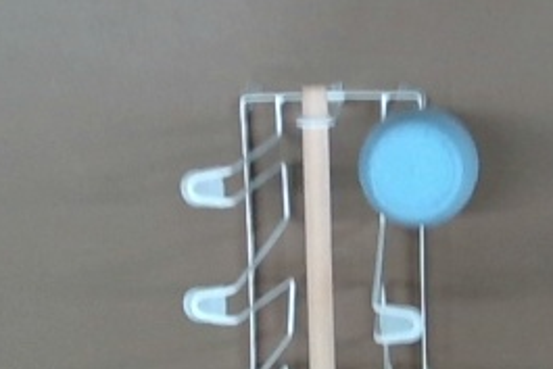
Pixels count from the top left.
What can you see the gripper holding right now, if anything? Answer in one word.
Nothing

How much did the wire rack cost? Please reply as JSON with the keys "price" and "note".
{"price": null, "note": "The photo can't show what the rack cost."}

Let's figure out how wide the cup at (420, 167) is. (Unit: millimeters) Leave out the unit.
67

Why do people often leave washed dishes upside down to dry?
It lets the water drain out instead of pooling inside.

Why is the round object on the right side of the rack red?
It's blue, not red.

